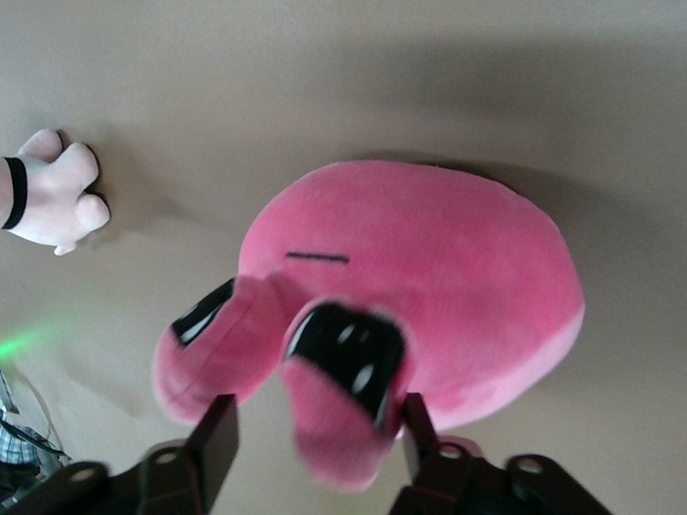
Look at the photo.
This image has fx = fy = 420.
- estimated depth of the spot at pixel [365, 263]: 6.4 inches
- the spot at pixel [643, 491] z-depth: 11.2 inches
- shallower of the spot at pixel [143, 133] and the spot at pixel [17, 391]: the spot at pixel [143, 133]
- farther from lens, the spot at pixel [88, 168] or the spot at pixel [536, 101]: the spot at pixel [88, 168]
- dist the spot at pixel [643, 491] to the spot at pixel [17, 391]: 46.5 inches
